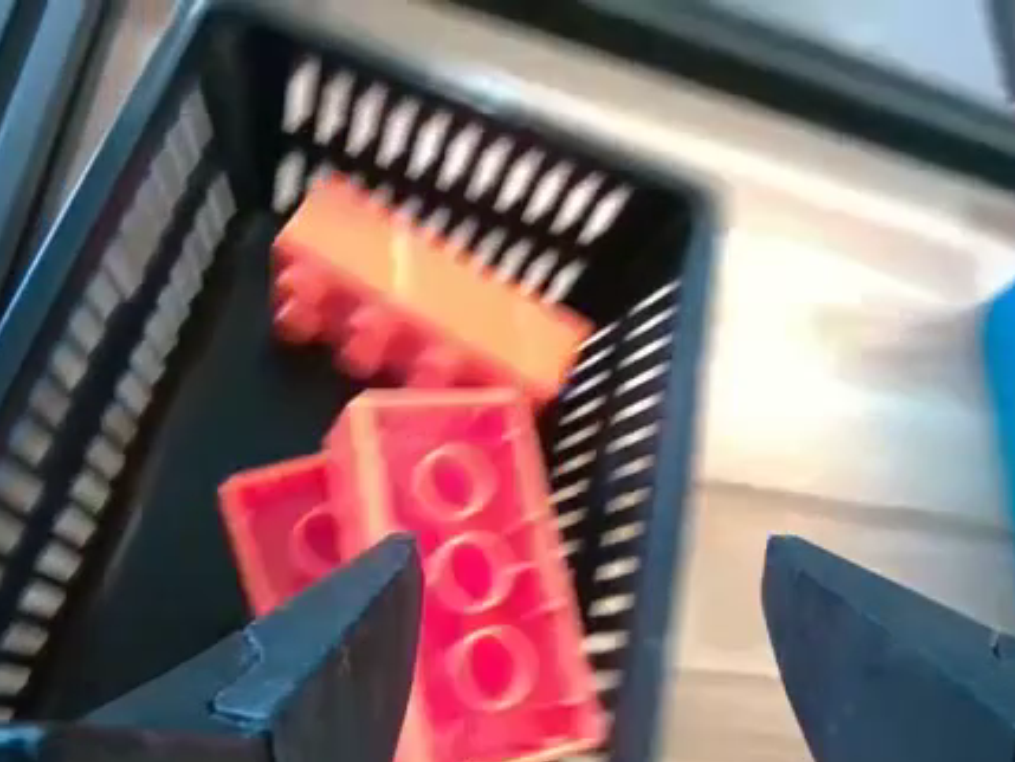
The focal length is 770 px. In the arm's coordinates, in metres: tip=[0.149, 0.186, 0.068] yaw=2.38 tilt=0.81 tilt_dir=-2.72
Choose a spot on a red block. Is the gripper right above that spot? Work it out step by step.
Red block: at (434, 450)
Where the gripper would land: (527, 599)
Error right in the picture ≈ -0.018 m
Error up in the picture ≈ 0.026 m
Picture right, in the arm's axes = (cos(yaw), sin(yaw)) = (cos(2.38), sin(2.38)) = (-0.724, 0.690)
Picture up, in the arm's axes = (-sin(yaw), cos(yaw)) = (-0.690, -0.724)
Move = error right × picture right + error up × picture up = -0.018 × (-0.724, 0.690) + 0.026 × (-0.690, -0.724) = (-0.005, -0.031) m
New position = tip + move = (0.149, 0.186) + (-0.005, -0.031) = (0.144, 0.155) m
Distance to move = √((-0.005)² + (-0.031)²) = 0.031 m
Lined up (within 0.02 m)? 0.031 ≥ 0.02, so no
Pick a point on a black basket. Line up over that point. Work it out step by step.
Black basket: at (43, 590)
Where the gripper would land: (527, 599)
Error right in the picture ≈ -0.081 m
Error up in the picture ≈ 0.002 m
Picture right, in the arm's axes = (cos(yaw), sin(yaw)) = (cos(2.38), sin(2.38)) = (-0.724, 0.690)
Picture up, in the arm's axes = (-sin(yaw), cos(yaw)) = (-0.690, -0.724)
Move = error right × picture right + error up × picture up = -0.081 × (-0.724, 0.690) + 0.002 × (-0.690, -0.724) = (0.057, -0.057) m
New position = tip + move = (0.149, 0.186) + (0.057, -0.057) = (0.206, 0.129) m
Distance to move = √(0.057² + (-0.057)²) = 0.081 m
Lined up before moving (within 0.02 m)? 0.081 ≥ 0.02, so no
